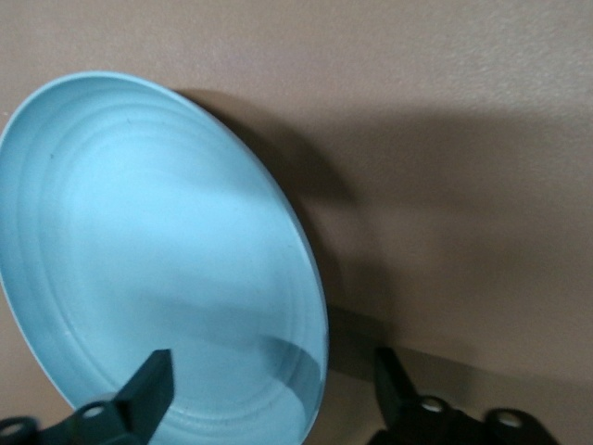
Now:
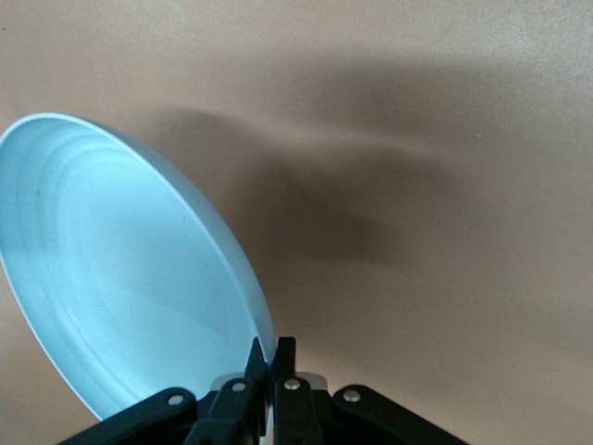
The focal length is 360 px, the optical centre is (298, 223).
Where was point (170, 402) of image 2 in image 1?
on the gripper
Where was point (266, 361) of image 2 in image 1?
on the gripper
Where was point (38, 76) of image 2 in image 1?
out of view
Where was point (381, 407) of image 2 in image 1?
on the gripper
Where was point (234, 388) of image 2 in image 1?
on the gripper
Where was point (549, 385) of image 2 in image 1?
out of view
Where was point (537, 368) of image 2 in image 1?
out of view
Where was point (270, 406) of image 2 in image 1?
on the gripper
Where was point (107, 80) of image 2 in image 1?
out of view
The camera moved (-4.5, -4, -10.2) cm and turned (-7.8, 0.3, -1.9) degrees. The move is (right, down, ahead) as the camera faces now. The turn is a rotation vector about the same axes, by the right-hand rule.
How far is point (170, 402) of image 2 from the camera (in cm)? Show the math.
Same point in image 1: it moves with the camera, so can't triangulate
Estimated depth ≈ 10.6 cm
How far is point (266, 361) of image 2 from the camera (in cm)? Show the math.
Same point in image 1: it moves with the camera, so can't triangulate
Estimated depth ≈ 14.0 cm
